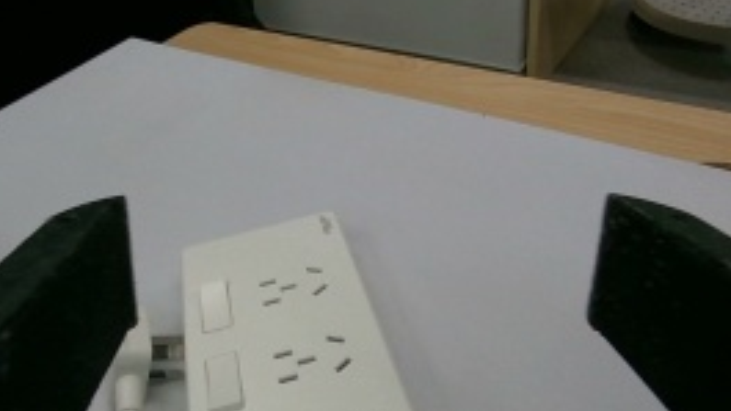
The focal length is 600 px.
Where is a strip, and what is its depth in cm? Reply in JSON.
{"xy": [302, 387], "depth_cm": 24.0}
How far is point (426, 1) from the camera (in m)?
1.511
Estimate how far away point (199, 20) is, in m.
1.391
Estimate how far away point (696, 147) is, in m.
0.383
